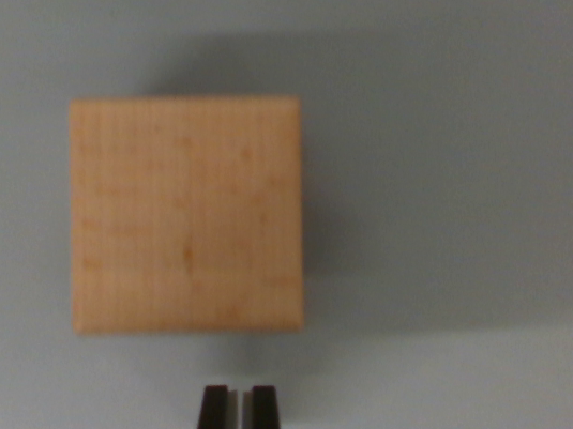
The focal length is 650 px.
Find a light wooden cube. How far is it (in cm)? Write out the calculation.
Pixel: (186, 184)
Endpoints: (184, 97), (188, 330)
Apparent span = sqrt((188 - 184)**2 + (330 - 97)**2) = 233 px
Physical span ~ 4.4 cm
Distance from the camera = focal length * physical span / apparent span = 650 * 4.4 / 233 = 12.3 cm
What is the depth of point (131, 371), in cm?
16.4
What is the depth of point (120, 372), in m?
0.16
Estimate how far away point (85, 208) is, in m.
0.12
